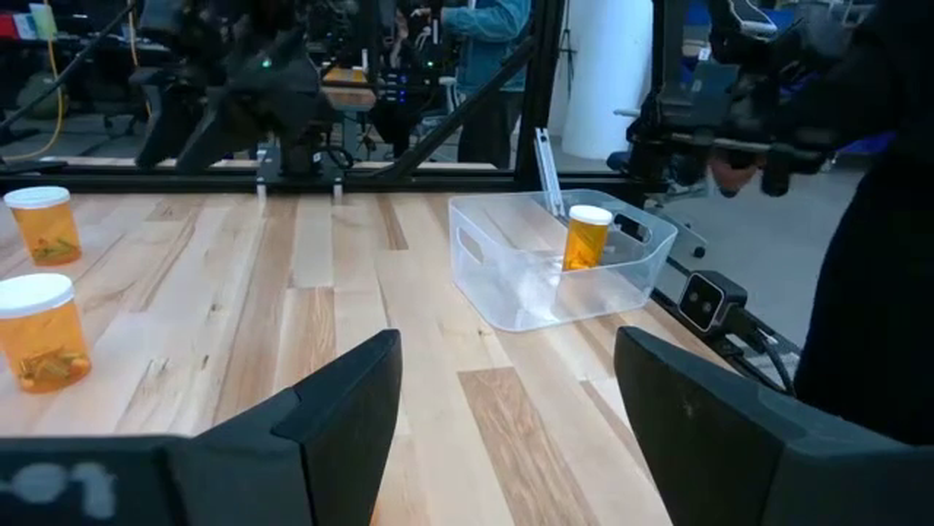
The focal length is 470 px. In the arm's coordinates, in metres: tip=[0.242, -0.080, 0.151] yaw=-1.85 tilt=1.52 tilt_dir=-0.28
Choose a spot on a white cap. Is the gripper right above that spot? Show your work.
White cap: pixel (34, 292)
Where the gripper would land: below the picture
Error right in the picture: about -0.278 m
Error up in the picture: about 0.169 m
Picture right, in the arm's axes = (cos(yaw), sin(yaw)) = (cos(-1.85), sin(-1.85)) = (-0.276, -0.961)
Picture up, in the arm's axes = (-sin(yaw), cos(yaw)) = (0.961, -0.276)
Move = error right * picture right + error up * picture up = -0.278 * (-0.276, -0.961) + 0.169 * (0.961, -0.276) = (0.239, 0.221) m
Target = tip + move = (0.242, -0.080) + (0.239, 0.221) = (0.481, 0.141) m
Distance to move = sqrt(0.239^2 + 0.221^2) = 0.326 m
Lined up (within 0.02 m)? 0.326 >= 0.02, so no
